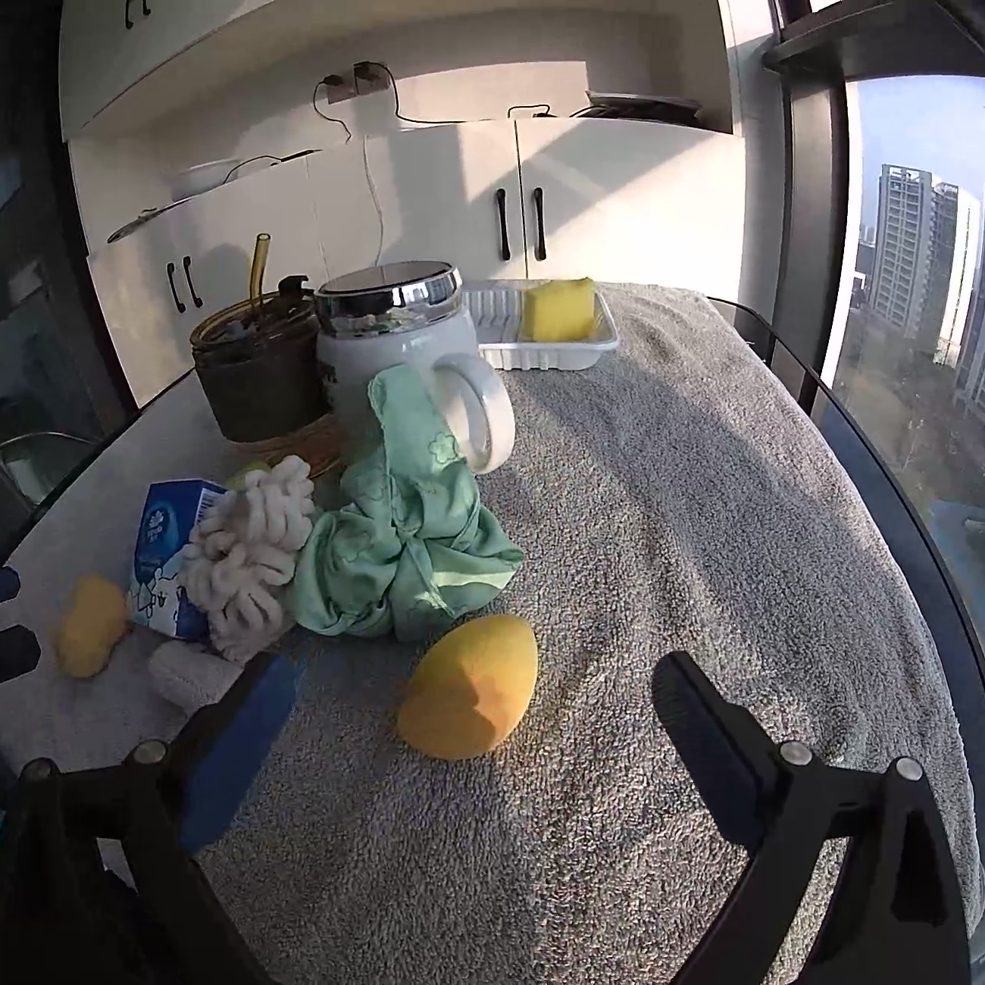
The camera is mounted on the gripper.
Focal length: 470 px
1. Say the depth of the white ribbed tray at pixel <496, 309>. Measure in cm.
49.8
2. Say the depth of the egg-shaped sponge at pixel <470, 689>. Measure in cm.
13.5
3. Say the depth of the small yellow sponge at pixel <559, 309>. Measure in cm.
39.1
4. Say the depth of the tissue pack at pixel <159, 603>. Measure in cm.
17.7
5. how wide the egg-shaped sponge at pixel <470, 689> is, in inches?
1.5
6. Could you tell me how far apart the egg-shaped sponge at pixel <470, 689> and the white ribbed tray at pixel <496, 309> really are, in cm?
47.2
